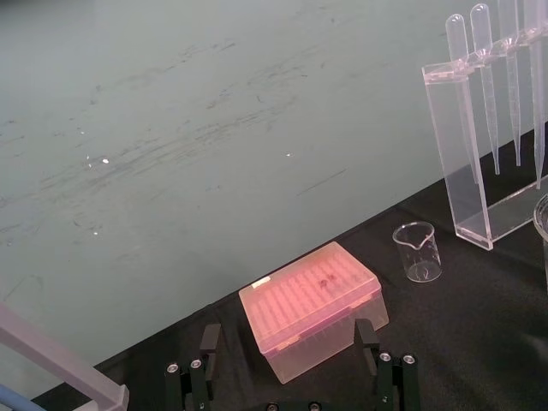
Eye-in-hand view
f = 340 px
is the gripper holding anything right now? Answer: No, the jaws are open and don't appear to be gripping anything.
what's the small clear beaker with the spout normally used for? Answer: It's normally used for holding, mixing and pouring liquids in a lab.
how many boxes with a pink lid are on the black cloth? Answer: Just one
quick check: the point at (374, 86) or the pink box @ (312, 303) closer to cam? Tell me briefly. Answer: The pink box @ (312, 303) is the nearer one.
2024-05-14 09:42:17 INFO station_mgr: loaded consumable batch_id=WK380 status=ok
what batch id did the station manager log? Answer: The logged batch id is WK380.
